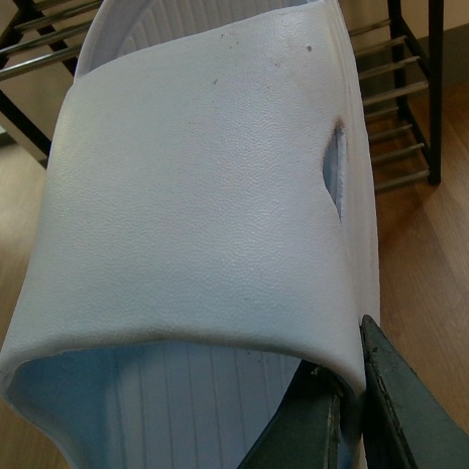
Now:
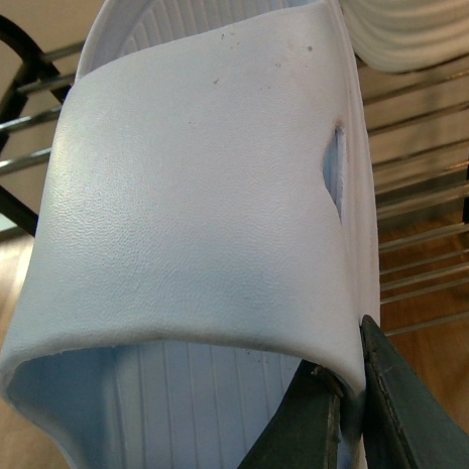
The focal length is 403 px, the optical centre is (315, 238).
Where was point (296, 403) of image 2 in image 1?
on the gripper
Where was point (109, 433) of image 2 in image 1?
moved
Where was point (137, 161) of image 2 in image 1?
moved
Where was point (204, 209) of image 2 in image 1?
moved
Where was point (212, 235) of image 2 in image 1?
moved
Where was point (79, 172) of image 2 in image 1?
moved
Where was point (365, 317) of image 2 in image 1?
on the gripper
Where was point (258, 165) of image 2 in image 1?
moved
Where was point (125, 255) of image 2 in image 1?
moved
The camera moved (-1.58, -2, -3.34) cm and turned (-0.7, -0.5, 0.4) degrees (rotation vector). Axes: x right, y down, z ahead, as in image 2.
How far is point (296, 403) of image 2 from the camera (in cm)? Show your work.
Match in image 1: it moves with the camera, so can't triangulate
Depth by eye ≈ 6.6 cm
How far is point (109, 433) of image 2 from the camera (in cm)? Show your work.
Match in image 1: it moved, so can't triangulate
Depth by eye ≈ 11.3 cm
